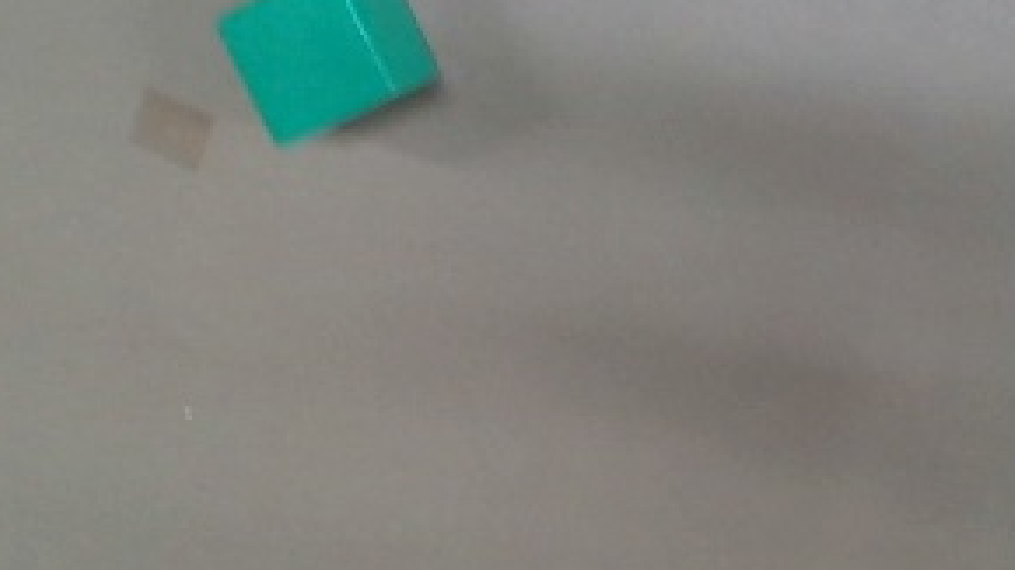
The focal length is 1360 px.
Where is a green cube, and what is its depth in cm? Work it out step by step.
Location: (327, 47)
Edge pixels: (250, 88), (409, 8)
Size in the image = √((409 − 250)² + (88 − 8)²) = 178 px
Actual size ≈ 6.3 cm
Distance = focal length × actual size / size in the image = 1360 × 6.3 / 178 = 48.1 cm
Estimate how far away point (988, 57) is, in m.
0.468
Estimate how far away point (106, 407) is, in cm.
55.1
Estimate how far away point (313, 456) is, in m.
0.541
